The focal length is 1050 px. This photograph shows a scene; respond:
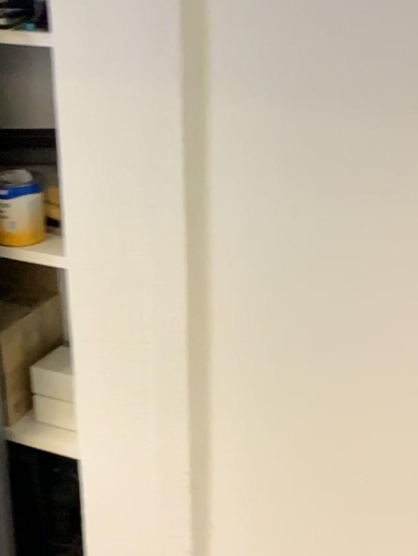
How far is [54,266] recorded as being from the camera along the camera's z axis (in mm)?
2082

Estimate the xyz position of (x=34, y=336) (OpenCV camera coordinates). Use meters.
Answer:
(-0.34, 0.11, 2.08)

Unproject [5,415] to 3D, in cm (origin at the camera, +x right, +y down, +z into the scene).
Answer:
(-40, 27, 209)

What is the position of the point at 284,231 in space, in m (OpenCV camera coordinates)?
(0.11, -0.07, 1.55)

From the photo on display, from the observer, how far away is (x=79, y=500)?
191 centimetres

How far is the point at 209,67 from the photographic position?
1.50 meters

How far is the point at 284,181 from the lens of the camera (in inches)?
59.8

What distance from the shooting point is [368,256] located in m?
1.50

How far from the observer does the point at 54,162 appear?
1909mm

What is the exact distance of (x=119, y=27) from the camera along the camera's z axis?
5.02 ft

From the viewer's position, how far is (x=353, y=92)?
1.42m

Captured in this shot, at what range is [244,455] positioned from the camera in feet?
5.65
